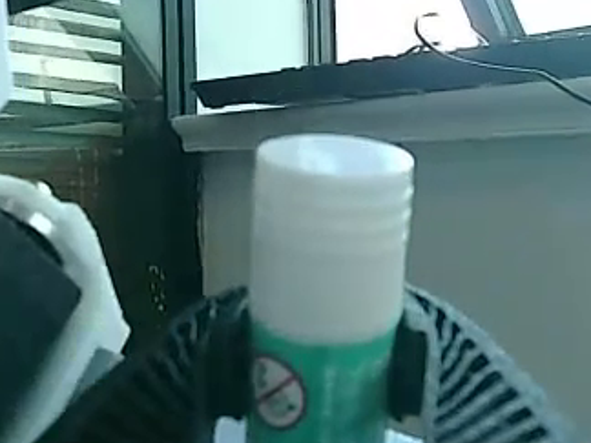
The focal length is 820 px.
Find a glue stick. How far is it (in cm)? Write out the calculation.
Position in the image: (332, 195)
Edges: (252, 359), (387, 364)
Size in pixels = √((387 - 252)² + (364 - 359)²) = 135 px
Physical size ≈ 1.8 cm
Distance = focal length × physical size / size in pixels = 820 × 1.8 / 135 = 10.9 cm
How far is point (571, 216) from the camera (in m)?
0.461
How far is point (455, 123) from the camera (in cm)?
48.9
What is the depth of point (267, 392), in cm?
11.3
